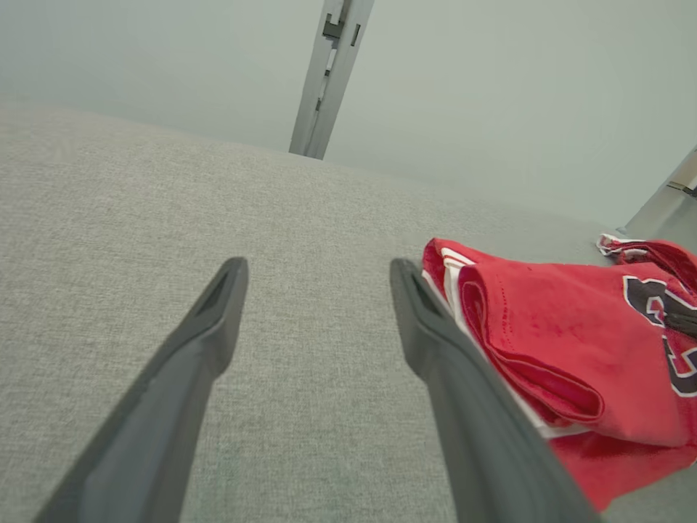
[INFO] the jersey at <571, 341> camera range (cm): 24.0
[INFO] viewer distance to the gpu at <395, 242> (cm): not in the image
